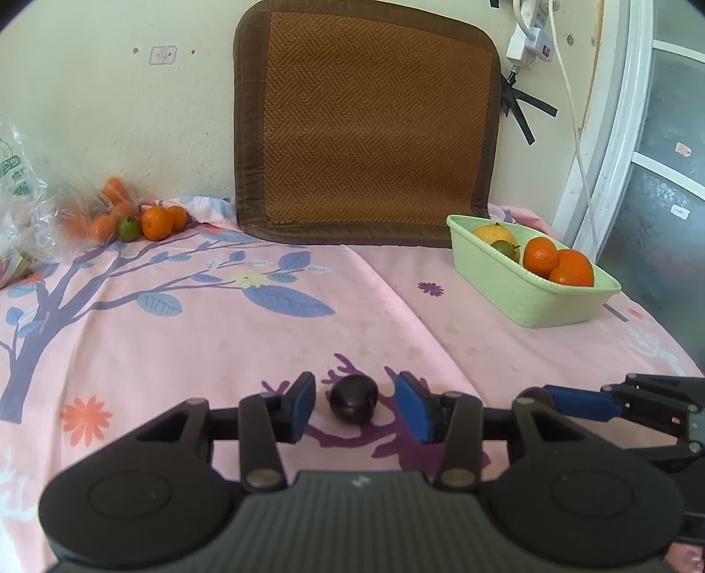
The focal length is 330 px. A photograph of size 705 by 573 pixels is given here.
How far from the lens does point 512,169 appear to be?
51.0 centimetres

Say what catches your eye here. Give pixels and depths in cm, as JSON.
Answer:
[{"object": "green fruit", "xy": [128, 228], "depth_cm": 27.8}, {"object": "pale green basket", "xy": [529, 304], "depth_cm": 25.1}, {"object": "dark purple plum", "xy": [354, 398], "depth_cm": 15.0}, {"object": "brown woven mat", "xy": [366, 128], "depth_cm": 37.9}]

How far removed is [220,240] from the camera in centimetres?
32.1

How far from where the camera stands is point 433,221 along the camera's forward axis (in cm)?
44.9

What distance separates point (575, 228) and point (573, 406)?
1.957ft

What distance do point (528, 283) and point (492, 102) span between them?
33.6 cm

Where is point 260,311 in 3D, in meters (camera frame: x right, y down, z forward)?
(-0.069, 0.006, 0.221)

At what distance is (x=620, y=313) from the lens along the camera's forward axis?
0.346 meters

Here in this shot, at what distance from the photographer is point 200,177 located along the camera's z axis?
14.17 inches

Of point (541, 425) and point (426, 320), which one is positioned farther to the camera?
point (426, 320)

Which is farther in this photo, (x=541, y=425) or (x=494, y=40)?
(x=494, y=40)

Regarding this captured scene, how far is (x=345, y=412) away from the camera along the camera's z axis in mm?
151

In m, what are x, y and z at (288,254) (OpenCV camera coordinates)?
(-0.070, -0.047, 0.312)

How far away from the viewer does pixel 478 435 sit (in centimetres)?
7.8

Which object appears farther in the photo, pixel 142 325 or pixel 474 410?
pixel 142 325

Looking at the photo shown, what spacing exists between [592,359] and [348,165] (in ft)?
1.179

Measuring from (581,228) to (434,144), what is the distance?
41.6 centimetres

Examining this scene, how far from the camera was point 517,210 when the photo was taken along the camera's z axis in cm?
53.6
